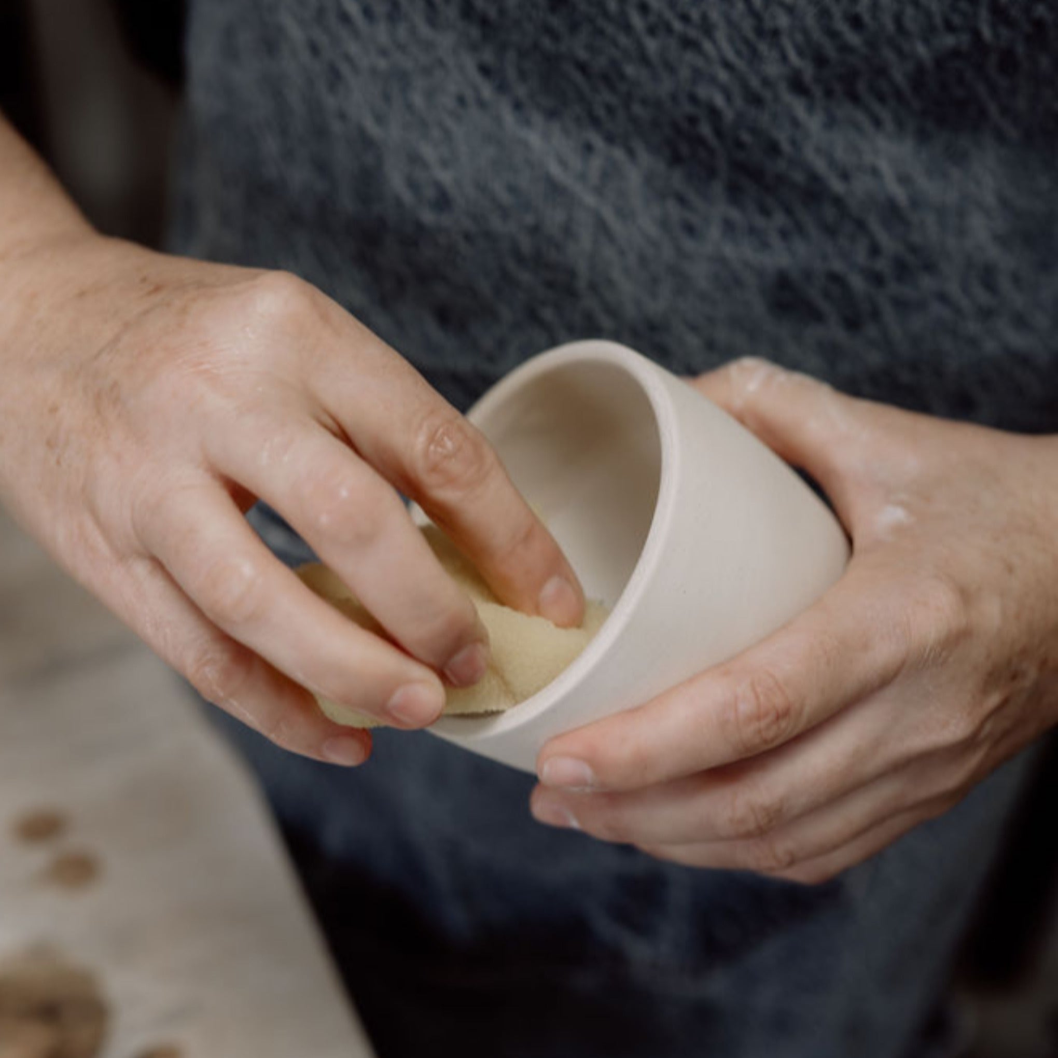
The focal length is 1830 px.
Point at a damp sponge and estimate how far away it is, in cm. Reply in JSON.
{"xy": [507, 638], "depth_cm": 40.4}
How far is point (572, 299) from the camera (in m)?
0.515
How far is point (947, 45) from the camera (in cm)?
46.4
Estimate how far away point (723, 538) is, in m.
0.398
